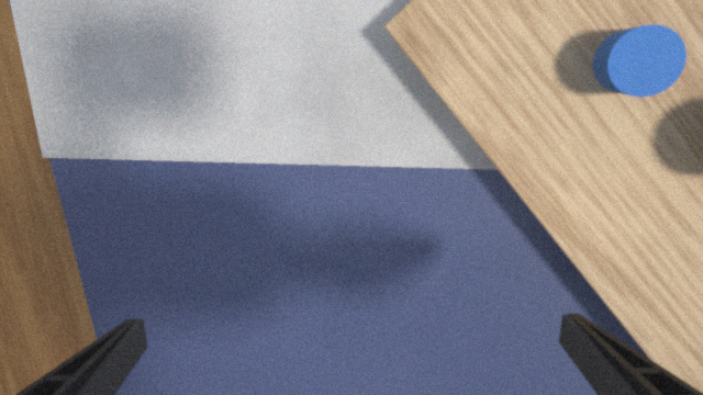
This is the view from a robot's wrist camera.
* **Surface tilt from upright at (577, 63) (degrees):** 90
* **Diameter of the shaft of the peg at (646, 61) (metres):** 0.017
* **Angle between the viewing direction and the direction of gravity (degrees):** 21
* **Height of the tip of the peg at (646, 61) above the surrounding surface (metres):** 0.016
